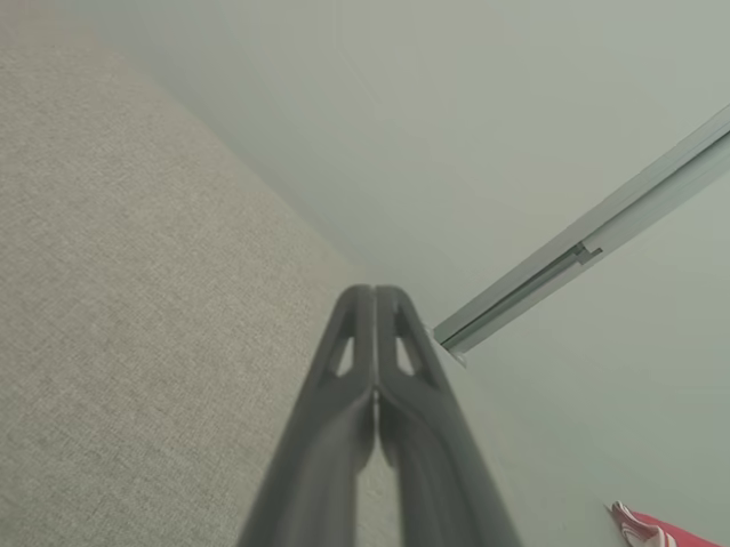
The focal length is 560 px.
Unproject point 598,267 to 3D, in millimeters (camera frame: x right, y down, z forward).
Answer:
(326, -7, 777)

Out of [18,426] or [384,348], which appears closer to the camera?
[384,348]

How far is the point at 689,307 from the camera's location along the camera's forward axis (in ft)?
2.57

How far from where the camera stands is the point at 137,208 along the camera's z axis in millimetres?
304

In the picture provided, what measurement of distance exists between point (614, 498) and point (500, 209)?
57.5 cm

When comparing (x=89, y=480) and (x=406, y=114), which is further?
(x=406, y=114)

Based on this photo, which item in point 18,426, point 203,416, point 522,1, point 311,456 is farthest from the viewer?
point 522,1

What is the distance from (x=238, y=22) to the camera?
668mm

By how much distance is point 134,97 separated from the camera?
39.4 cm

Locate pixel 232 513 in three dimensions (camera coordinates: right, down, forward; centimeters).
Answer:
(-5.1, 9.3, 22.8)

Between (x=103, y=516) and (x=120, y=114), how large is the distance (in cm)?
25.9

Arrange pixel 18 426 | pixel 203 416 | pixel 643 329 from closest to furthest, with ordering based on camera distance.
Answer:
pixel 18 426 < pixel 203 416 < pixel 643 329

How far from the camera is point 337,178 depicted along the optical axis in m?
0.75

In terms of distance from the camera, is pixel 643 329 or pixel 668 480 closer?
pixel 643 329

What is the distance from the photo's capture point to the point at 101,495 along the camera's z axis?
196 mm

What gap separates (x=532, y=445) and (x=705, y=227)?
432 mm

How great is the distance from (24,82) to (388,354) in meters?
0.32

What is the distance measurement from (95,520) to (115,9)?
26.60 inches

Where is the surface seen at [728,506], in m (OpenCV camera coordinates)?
(0.612, 0.394, 0.949)

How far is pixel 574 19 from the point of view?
2.016 feet

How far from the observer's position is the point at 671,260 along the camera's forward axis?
2.480 ft

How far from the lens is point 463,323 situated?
0.84 meters

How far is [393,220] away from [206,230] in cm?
45.5
